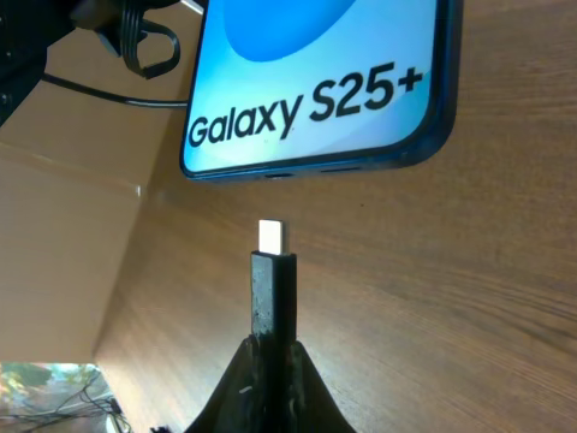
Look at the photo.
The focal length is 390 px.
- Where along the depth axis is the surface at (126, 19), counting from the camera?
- 19.7 centimeters.
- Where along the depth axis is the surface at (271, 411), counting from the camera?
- 8.0 centimeters.
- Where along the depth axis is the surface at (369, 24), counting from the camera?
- 7.9 centimeters.
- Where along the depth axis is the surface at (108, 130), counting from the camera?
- 77.2 centimeters.
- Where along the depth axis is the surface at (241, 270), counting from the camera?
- 53.8 centimeters.
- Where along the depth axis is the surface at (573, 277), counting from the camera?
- 27.0 centimeters.
